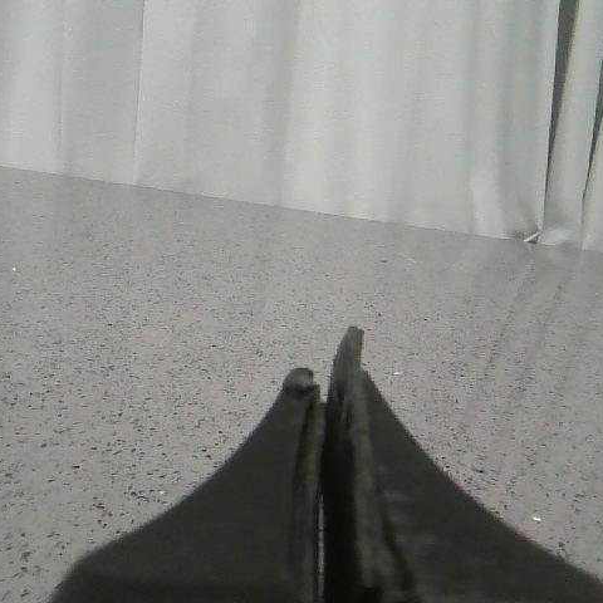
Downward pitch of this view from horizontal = 20 degrees
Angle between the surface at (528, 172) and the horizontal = 81 degrees
